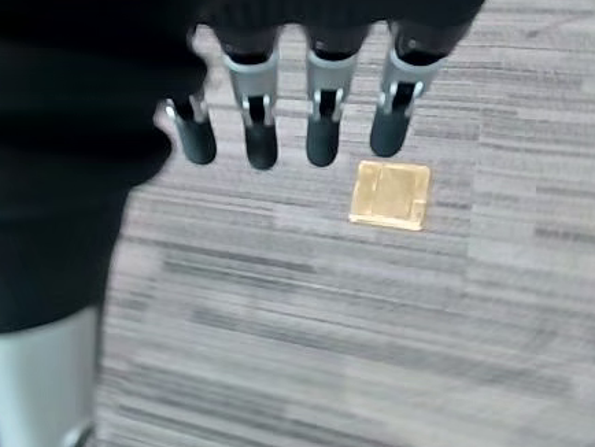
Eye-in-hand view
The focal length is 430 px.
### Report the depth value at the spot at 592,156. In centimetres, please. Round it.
61

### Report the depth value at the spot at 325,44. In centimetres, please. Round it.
12

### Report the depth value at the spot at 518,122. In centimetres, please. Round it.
65

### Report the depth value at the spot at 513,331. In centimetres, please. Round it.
56

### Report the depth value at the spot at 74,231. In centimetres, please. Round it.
7

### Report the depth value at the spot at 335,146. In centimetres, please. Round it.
18

